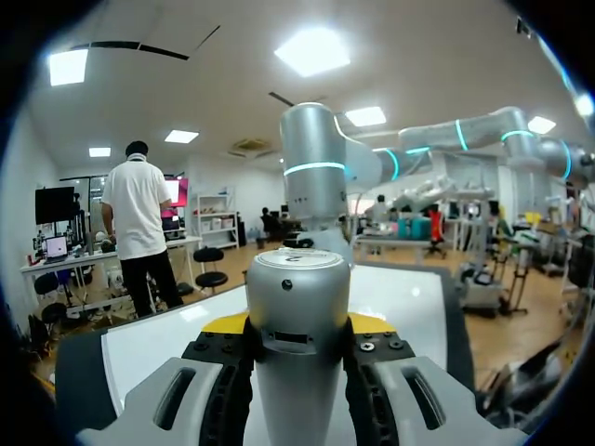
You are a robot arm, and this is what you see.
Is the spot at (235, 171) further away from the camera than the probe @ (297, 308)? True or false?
true
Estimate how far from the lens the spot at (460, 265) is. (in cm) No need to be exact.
182 centimeters.
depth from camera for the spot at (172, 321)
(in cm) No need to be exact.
35 centimeters, roughly.
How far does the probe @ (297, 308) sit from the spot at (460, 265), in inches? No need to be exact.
Just about 104 inches.
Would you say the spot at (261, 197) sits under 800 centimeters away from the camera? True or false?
true
